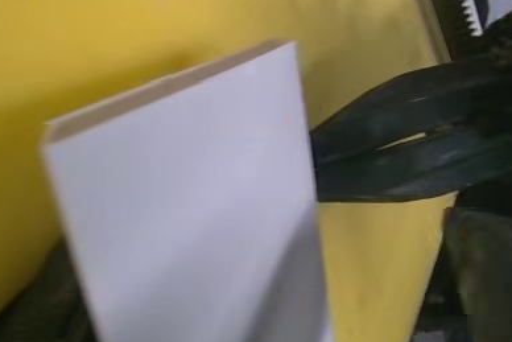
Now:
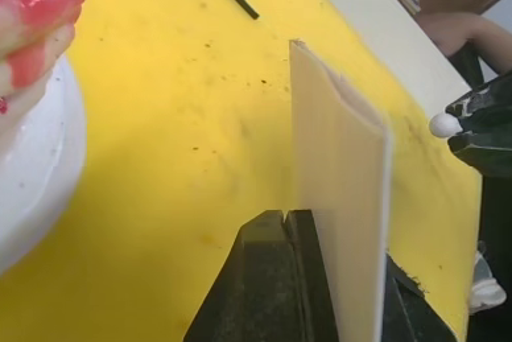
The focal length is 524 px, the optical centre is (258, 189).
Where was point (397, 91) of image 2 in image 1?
out of view
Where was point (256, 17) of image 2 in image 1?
out of view
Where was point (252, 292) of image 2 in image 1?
on the gripper
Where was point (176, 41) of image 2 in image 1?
out of view
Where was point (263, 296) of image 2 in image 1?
on the gripper
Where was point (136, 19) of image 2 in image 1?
out of view
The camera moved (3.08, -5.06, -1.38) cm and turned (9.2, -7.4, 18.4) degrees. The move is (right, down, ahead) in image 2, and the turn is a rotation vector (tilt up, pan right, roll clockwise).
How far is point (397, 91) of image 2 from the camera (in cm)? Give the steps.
Same point in image 1: out of view, so can't triangulate
Depth: about 35.8 cm
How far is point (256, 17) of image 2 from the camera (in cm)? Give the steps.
Same point in image 1: out of view, so can't triangulate
Depth: about 27.3 cm
